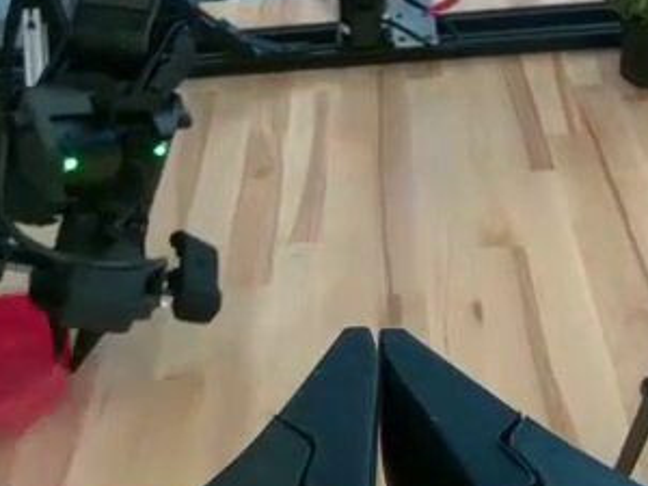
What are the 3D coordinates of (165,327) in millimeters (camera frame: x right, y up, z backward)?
(-132, -70, -585)

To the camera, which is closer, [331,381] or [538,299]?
[331,381]

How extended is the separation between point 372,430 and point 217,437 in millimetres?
460

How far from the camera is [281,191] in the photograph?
68.7cm

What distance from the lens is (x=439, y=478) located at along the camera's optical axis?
0.072m

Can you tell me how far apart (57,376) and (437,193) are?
368 mm

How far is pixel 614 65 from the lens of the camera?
77.7 cm

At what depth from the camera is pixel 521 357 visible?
531 millimetres

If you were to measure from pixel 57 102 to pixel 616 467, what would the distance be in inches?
16.35

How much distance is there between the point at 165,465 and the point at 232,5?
0.649 meters

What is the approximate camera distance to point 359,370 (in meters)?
0.088

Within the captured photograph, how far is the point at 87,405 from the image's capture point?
53.9 cm

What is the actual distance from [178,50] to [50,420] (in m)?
0.295

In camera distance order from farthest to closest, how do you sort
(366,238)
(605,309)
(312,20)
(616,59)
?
(312,20) → (616,59) → (366,238) → (605,309)

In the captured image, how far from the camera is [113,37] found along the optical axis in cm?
42.7

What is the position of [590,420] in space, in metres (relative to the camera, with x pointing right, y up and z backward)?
(0.186, -0.124, -0.490)

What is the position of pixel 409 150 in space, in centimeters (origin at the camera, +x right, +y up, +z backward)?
(8.6, 9.3, -71.3)

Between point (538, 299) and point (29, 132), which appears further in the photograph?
point (538, 299)

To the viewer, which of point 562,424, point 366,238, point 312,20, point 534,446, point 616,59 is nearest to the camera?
point 534,446

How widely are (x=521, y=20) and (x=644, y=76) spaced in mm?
164

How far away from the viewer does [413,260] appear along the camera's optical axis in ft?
2.000

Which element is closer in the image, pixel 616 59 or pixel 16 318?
pixel 16 318

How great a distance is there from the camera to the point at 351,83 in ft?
2.637
